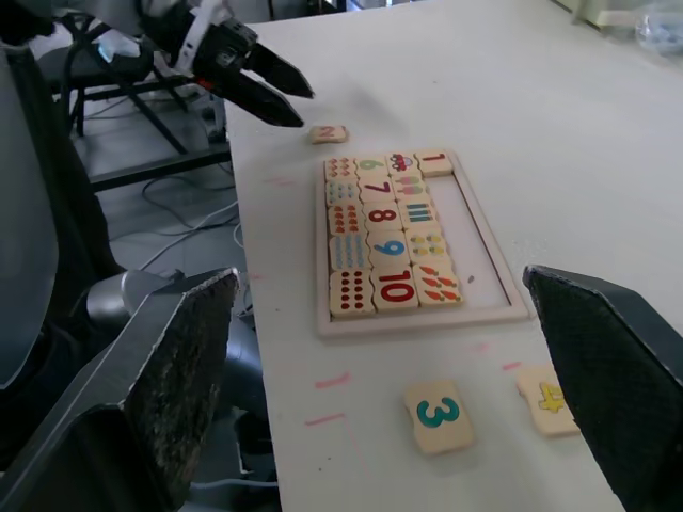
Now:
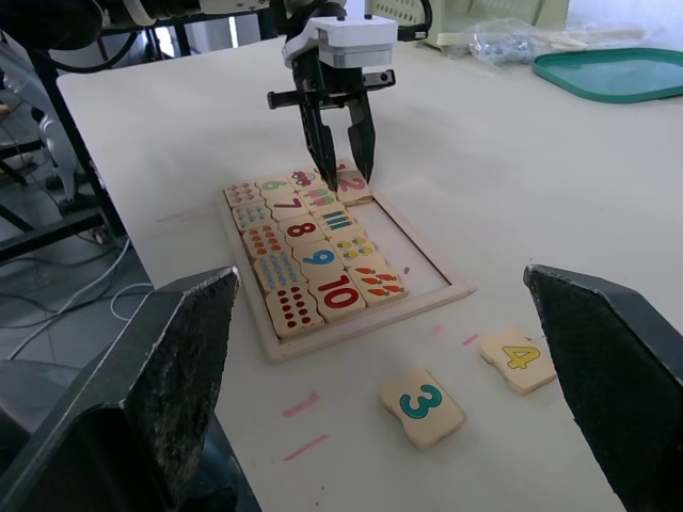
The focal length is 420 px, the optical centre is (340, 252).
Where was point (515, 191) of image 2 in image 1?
[627, 216]
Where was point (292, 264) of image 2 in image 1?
[363, 248]
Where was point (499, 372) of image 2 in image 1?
[528, 408]
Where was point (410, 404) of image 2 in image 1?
[426, 412]
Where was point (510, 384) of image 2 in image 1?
[535, 422]
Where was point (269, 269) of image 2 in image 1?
[341, 248]
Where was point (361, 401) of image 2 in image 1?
[384, 394]
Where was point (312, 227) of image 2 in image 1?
[392, 215]
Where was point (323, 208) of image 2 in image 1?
[410, 197]
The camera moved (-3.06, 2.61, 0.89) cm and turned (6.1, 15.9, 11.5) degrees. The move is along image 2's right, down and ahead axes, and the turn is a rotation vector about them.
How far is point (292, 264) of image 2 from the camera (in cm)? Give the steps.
Match in image 1: (363, 248)
Lens distortion: small
With the camera's turn undone = (363, 248) rotated by (-6.1, -15.9, -11.5) degrees = (249, 301)
Parallax in x = 249 - 292 = -43 px
Pixels from centre = 249 - 340 = -91 px
Depth = (focal length × move right - pixels from centre × move ahead) / parallax = (420 × (-3.06) - (-91) × 0.89) / (-43) = (-1285.2 - (-80.99)) / (-43) = -1204.21 / (-43) = 28.0 cm
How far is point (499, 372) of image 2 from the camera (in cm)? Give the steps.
Match in image 1: (528, 408)
Lens distortion: small
With the camera's turn undone = (528, 408) rotated by (-6.1, -15.9, -11.5) degrees = (435, 416)
Parallax in x = 435 - 499 = -64 px
Pixels from centre = 435 - 340 = 95 px
Depth = (focal length × move right - pixels from centre × move ahead) / parallax = (420 × (-3.06) - 95 × 0.89) / (-64) = (-1285.2 - 84.55) / (-64) = -1369.75 / (-64) = 21.4 cm
